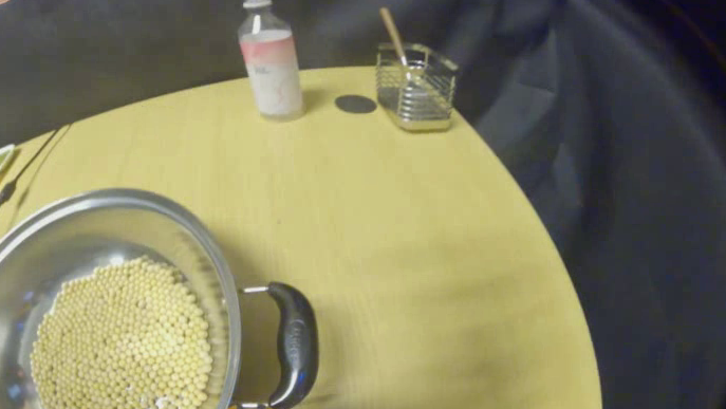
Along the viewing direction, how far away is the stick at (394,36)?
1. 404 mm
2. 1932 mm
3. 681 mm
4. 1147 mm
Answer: 1. 404 mm
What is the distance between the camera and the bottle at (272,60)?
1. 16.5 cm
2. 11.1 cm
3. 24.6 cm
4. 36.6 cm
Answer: 4. 36.6 cm
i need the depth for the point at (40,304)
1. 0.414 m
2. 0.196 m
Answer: 2. 0.196 m
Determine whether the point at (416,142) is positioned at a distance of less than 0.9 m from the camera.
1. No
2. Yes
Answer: 2. Yes
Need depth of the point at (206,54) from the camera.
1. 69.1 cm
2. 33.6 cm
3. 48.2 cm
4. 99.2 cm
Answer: 3. 48.2 cm
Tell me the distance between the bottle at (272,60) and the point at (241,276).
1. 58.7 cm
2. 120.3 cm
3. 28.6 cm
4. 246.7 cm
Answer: 3. 28.6 cm
